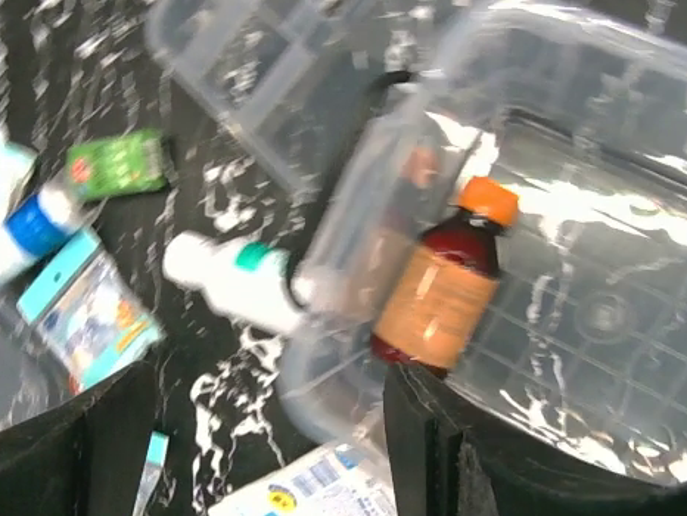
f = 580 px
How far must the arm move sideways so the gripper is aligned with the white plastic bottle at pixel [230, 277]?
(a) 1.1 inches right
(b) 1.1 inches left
(b) 1.1 inches left
